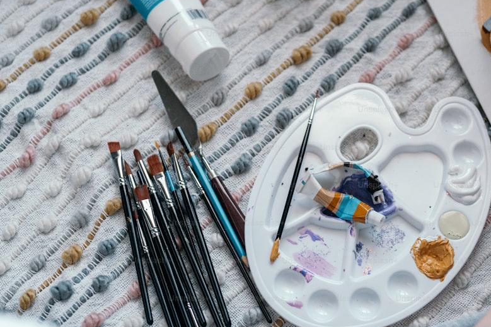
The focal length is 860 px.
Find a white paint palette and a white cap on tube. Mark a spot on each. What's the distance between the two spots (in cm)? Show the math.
White paint palette: pixel (364, 253), depth ≈ 72.4 cm
White cap on tube: pixel (202, 54), depth ≈ 73.4 cm
Difference in the image plane ≈ 21.9 cm
Depth difference = 73.4 - 72.4 = 1.0 cm
Straight-line distance = √(difference in the image plane² + depth difference²) = √(21.9² + 1.0²) = 21.9 cm
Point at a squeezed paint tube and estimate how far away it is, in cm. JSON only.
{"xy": [339, 201], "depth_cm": 71.0}
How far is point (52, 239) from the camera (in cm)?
73.7
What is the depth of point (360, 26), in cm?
77.4
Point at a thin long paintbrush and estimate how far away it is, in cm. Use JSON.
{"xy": [169, 321], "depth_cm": 70.2}
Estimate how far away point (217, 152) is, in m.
0.75
